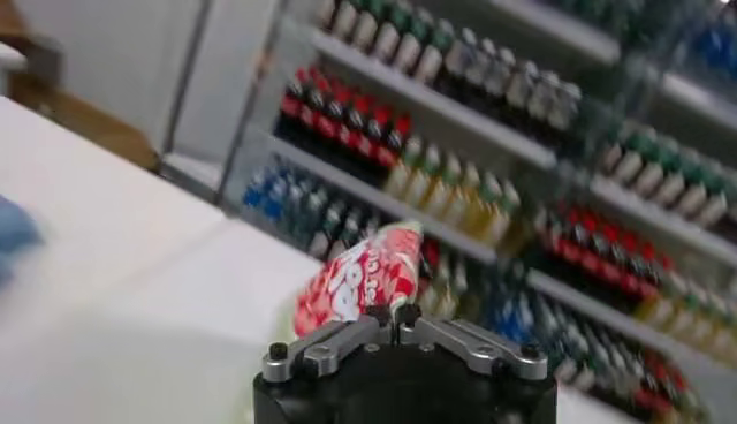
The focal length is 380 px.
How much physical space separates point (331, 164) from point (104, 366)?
1.013 m

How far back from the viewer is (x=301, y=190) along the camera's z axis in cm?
134.5

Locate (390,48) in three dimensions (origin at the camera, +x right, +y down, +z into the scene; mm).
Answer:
(70, -526, 1179)

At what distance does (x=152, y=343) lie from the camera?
0.355m

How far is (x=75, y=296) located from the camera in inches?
14.21

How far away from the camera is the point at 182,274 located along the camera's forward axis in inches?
17.56

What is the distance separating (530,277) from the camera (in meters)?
1.254

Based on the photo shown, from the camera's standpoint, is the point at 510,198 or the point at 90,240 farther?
the point at 510,198

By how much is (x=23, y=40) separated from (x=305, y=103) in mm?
1780

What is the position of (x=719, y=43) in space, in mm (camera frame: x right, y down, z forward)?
(1000, -498, 1078)

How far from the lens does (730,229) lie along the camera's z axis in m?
1.200

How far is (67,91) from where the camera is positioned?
205.2 cm

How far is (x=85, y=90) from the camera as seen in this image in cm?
202.9

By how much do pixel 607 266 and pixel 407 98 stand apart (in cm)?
91.7

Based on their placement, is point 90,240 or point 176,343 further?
point 90,240

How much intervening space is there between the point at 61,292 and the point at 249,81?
5.544 feet

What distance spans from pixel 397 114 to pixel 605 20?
0.673 m

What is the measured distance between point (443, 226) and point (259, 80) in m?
0.740

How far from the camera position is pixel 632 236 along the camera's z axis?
1.328 m

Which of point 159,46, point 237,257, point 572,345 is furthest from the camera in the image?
point 159,46

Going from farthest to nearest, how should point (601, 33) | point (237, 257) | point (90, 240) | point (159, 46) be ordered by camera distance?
point (159, 46), point (601, 33), point (237, 257), point (90, 240)

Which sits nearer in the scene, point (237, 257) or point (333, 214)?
point (237, 257)

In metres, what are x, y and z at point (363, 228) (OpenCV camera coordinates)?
(-0.019, 0.038, 1.384)
